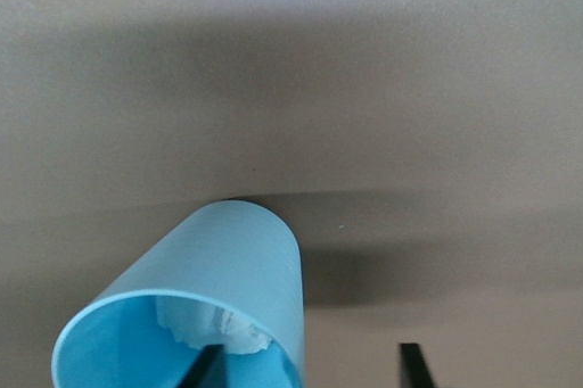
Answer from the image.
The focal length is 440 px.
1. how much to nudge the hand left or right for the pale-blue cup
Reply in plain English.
For the pale-blue cup: 26 mm left.
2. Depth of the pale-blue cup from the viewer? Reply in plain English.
Its depth is about 143 mm.
